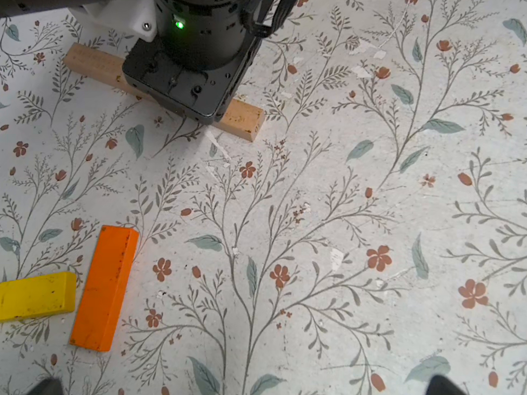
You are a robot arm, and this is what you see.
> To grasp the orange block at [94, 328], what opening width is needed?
3.2 centimetres.
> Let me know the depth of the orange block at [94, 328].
27.4 centimetres.
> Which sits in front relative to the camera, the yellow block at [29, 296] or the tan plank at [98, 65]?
The yellow block.
